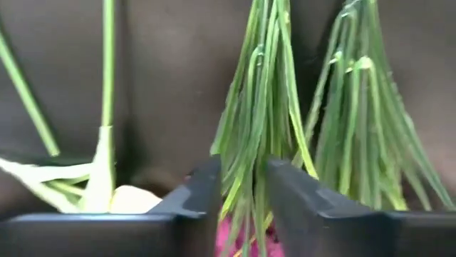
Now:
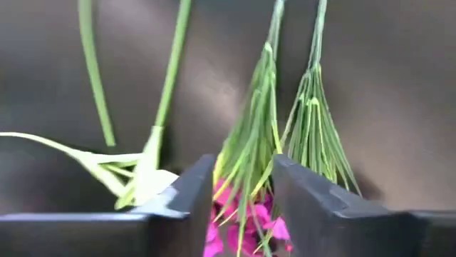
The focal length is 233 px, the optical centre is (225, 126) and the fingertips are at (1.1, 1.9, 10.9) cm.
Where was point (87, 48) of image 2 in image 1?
out of view
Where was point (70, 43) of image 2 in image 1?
out of view
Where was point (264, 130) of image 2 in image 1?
[275, 124]
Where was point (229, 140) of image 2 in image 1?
[219, 142]
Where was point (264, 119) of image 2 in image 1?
[274, 105]
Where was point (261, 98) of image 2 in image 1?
[265, 64]
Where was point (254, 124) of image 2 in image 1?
[257, 112]
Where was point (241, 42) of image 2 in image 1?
out of view
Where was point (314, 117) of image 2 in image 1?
[365, 92]
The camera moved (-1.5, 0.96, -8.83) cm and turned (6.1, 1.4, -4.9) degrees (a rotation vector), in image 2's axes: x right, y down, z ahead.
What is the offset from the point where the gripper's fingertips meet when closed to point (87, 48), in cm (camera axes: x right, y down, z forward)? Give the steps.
In image 1: out of view, so can't triangulate
Depth: about 25.7 cm
Right of the camera: about -15.4 cm
Down from the camera: about -8.8 cm
From the fingertips = (right, down, depth) - fingertips = (-15.4, -8.8, 25.7) - (1.1, 1.9, 10.9) = (-16.5, -10.7, 14.8) cm
Between the fingers? no
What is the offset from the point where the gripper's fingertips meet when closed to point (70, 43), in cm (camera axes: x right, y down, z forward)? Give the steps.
In image 1: out of view, so can't triangulate
Depth: about 26.2 cm
Right of the camera: about -17.8 cm
Down from the camera: about -9.4 cm
From the fingertips = (right, down, depth) - fingertips = (-17.8, -9.4, 26.2) - (1.1, 1.9, 10.9) = (-18.9, -11.3, 15.3) cm
Between the fingers? no
